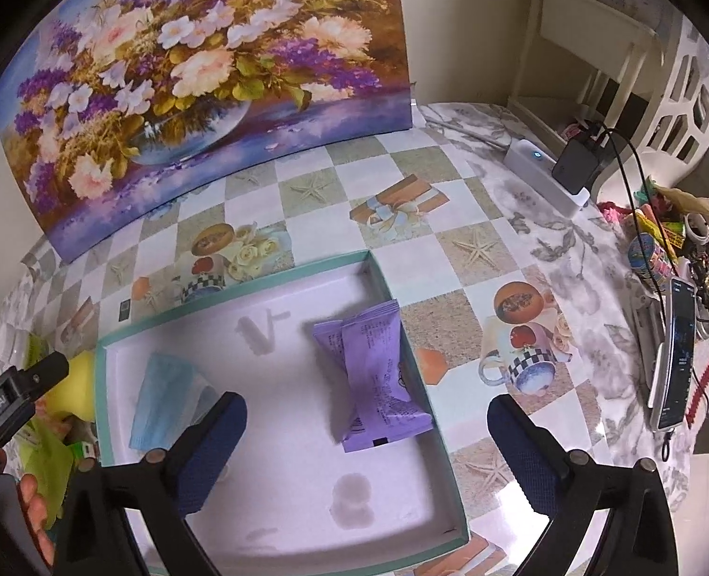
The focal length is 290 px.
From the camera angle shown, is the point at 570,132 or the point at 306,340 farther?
the point at 570,132

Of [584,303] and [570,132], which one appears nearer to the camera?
[584,303]

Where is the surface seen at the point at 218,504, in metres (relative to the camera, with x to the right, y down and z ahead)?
(-0.112, 0.170, 0.164)

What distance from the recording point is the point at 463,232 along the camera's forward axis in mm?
266

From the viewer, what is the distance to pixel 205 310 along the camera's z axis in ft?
0.750

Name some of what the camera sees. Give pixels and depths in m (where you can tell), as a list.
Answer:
- purple packet [374, 378]: 0.168 m
- flower painting [195, 86]
- phone [675, 355]
- folded blue face mask [169, 402]: 0.184 m
- yellow sponge [79, 385]

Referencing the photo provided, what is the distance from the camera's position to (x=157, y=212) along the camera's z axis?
1.044ft

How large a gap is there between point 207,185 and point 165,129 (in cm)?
10.1

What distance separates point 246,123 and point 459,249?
0.927 feet

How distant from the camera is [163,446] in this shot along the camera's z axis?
0.169 m

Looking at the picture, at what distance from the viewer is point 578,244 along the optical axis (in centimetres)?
25.5

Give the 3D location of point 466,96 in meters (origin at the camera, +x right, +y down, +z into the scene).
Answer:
(0.195, -0.348, 0.406)

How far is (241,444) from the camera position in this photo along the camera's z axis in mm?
189

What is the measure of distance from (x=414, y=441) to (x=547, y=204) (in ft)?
0.992

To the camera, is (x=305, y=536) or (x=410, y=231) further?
(x=410, y=231)

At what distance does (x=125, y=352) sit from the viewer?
0.744ft

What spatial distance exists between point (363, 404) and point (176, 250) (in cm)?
26.6

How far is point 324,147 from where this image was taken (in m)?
0.336
